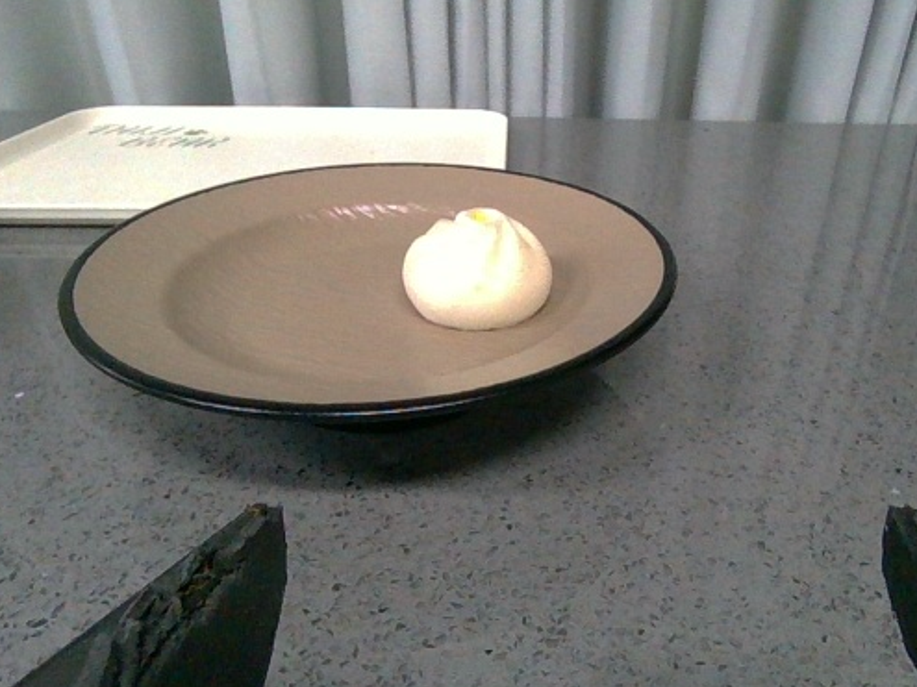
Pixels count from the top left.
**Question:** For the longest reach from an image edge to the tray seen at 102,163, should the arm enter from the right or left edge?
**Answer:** Right

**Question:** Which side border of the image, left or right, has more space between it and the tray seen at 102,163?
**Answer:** Right

